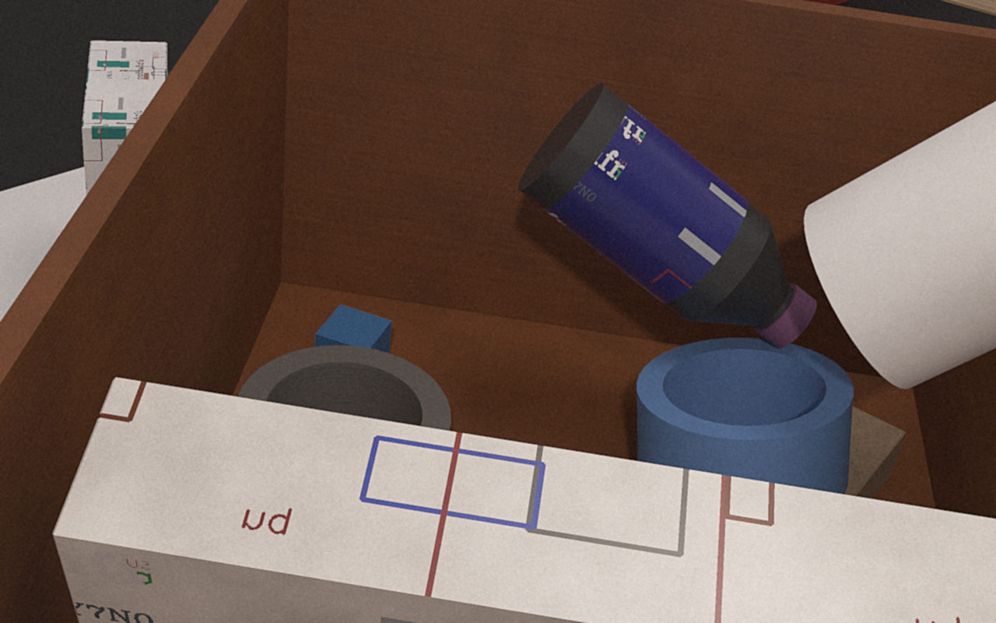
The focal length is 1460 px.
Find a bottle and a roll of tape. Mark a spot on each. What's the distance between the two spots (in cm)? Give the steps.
Bottle: at (664, 219), depth: about 66.8 cm
Roll of tape: at (748, 399), depth: about 73.1 cm
Gap in the image plane: about 9.9 cm
Depth gap = 73.1 - 66.8 = 6.3 cm
Distance = sqrt(gap in the image plane^2 + depth gap^2) = sqrt(9.9^2 + 6.3^2) = 11.7 cm
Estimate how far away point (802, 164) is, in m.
0.783
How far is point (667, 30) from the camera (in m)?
0.749
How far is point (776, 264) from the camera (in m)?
0.693
